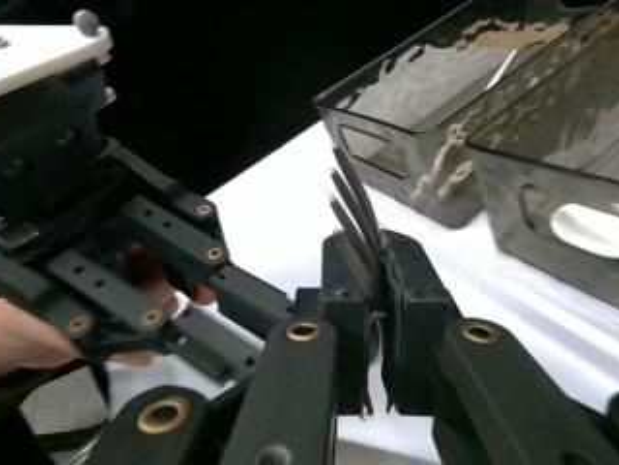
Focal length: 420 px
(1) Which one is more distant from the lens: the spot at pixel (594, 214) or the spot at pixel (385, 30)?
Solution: The spot at pixel (385, 30)
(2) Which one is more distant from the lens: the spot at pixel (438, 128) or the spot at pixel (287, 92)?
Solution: The spot at pixel (287, 92)
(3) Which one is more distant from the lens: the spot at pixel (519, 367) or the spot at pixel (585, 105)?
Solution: The spot at pixel (585, 105)
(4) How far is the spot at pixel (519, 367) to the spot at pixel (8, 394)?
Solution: Approx. 0.257 meters
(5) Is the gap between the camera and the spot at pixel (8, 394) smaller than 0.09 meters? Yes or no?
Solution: No
